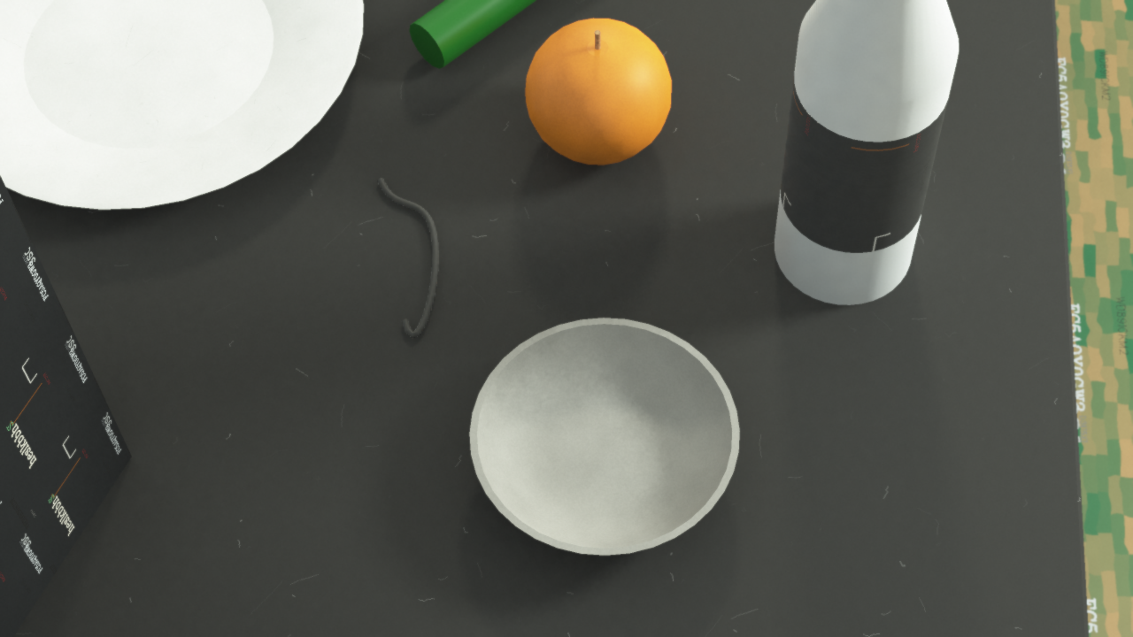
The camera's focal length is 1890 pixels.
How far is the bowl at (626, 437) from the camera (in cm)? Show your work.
True size: about 10.8 cm
Edges: (470, 428), (738, 444)
Size in pixels = sqrt((738 - 470)^2 + (444 - 428)^2) = 268 px
Depth = focal length * true size / size in pixels = 1890 * 10.8 / 268 = 76.2 cm
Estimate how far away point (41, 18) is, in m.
0.909
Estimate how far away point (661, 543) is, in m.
0.733
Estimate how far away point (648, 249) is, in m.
0.834
